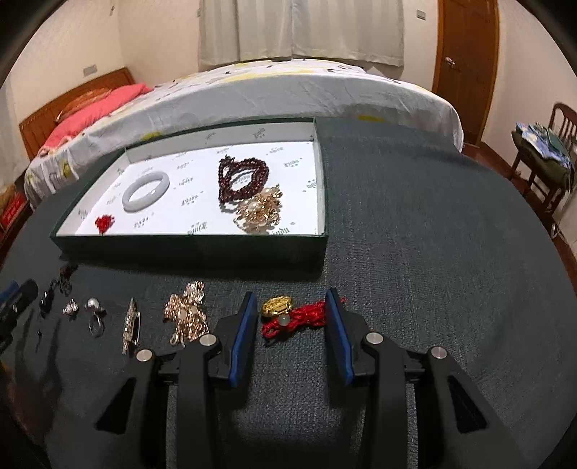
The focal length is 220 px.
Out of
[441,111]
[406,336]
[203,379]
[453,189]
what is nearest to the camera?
[203,379]

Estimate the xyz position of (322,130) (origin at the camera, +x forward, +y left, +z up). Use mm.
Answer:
(354, -55, 201)

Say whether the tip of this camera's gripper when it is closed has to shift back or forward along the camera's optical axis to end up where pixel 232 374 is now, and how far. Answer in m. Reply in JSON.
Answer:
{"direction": "back", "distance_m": 0.066}

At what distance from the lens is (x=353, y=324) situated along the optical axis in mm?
88

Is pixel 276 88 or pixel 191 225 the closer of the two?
pixel 191 225

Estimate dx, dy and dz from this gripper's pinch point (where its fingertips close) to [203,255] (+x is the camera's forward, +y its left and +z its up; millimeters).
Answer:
(13, 61, 28)

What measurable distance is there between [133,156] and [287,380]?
15.70 inches

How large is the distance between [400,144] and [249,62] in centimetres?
168.2

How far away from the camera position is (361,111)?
0.422 m

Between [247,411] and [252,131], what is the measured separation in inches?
11.90

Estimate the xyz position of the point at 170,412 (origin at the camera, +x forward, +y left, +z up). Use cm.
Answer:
(8.7, 7.2, -10.1)

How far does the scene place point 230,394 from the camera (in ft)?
0.320

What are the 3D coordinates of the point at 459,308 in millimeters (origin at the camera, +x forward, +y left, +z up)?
(118, -120, -47)

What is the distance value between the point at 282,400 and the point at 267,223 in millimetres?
124

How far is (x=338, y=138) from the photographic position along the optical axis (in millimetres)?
281

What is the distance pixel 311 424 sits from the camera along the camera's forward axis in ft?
0.281

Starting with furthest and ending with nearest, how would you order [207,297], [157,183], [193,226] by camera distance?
[157,183] > [193,226] > [207,297]

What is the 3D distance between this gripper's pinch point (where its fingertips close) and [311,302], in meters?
0.012

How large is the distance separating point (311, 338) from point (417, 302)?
75 millimetres

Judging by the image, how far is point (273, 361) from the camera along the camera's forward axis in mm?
111

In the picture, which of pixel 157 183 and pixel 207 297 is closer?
pixel 207 297

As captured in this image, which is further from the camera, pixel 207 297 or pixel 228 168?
pixel 228 168

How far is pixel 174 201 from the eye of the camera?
0.209m

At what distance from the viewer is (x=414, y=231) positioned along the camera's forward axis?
0.551ft

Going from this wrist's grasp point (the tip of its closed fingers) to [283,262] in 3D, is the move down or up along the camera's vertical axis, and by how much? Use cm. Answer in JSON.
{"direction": "up", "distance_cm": 2.4}

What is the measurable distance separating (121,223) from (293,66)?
86.0 cm

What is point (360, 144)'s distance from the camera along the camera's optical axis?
268mm
